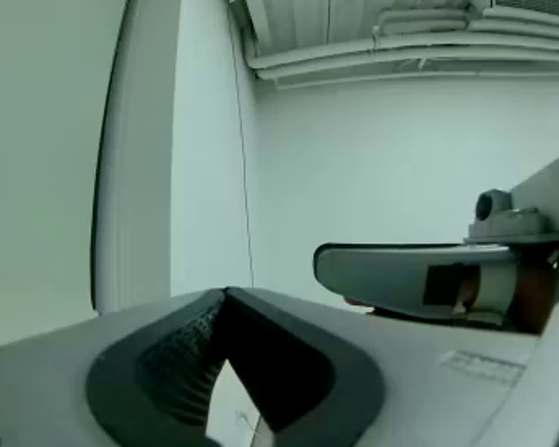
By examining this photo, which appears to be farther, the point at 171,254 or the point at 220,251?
the point at 220,251

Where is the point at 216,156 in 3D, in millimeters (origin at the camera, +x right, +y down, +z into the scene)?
(-214, -231, 811)

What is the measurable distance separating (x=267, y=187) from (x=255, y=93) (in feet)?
2.597

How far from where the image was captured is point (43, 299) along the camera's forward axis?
34.0cm

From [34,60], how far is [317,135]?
180.7cm

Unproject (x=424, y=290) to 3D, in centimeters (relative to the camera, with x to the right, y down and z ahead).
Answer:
(6.9, 3.3, 11.5)

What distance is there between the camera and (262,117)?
1825mm

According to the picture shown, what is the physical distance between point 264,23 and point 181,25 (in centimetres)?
107.5

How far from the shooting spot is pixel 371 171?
1846 mm

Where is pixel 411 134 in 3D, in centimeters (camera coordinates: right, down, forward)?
(106.8, -65.0, 182.2)

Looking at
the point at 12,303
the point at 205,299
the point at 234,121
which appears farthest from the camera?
the point at 234,121

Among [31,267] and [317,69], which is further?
[317,69]

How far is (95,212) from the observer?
0.508 metres

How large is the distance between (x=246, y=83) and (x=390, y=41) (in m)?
1.044

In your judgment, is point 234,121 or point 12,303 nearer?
point 12,303

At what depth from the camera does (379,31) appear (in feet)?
4.406

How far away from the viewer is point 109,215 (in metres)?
0.504

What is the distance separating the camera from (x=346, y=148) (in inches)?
72.81

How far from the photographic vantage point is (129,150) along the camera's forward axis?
19.61 inches

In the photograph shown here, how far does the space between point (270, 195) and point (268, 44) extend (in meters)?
1.115

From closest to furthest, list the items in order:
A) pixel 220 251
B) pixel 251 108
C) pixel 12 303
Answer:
pixel 12 303
pixel 220 251
pixel 251 108

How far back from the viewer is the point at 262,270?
1.815 m

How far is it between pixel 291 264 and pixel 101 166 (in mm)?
1521
